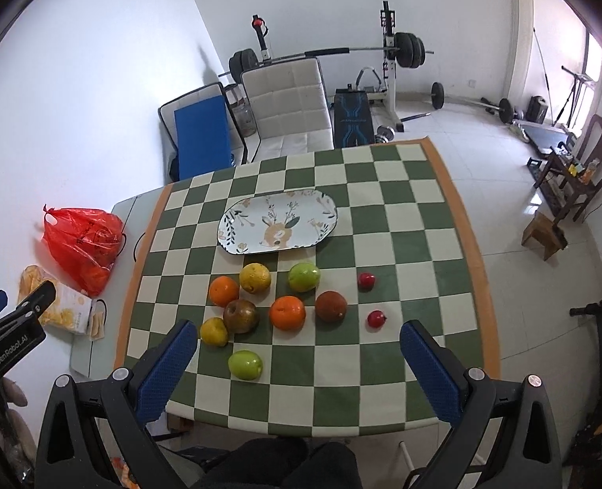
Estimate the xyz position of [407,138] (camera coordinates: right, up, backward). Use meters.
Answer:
(0.825, 0.826, -1.639)

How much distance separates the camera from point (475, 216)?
1200mm

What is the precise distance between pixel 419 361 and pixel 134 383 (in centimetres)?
11.5

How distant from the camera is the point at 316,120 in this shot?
44.89 inches

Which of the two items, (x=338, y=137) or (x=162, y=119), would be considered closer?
(x=162, y=119)

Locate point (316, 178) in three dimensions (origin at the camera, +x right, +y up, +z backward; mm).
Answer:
(40, 167, -597)

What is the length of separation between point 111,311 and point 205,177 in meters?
0.502

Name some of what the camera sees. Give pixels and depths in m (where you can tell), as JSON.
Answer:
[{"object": "empty oval patterned plate", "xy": [278, 226], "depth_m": 0.534}, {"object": "barbell rack", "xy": [391, 51], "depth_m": 1.305}, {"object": "small wooden stool", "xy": [545, 236]}, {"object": "green-and-white checked table", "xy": [419, 236], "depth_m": 0.463}]

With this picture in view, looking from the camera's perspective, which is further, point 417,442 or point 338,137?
point 338,137

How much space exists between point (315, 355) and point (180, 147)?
3.814 ft

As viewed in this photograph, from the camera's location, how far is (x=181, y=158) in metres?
1.083

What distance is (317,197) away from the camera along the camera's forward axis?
21.19 inches

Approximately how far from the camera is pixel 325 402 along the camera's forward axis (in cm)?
34.3

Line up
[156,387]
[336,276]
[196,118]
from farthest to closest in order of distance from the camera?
[196,118]
[336,276]
[156,387]

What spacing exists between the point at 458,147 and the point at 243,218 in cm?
181.7

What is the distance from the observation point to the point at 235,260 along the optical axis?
522mm

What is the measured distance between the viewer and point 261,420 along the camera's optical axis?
341 mm

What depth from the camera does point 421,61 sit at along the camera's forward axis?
4.059ft
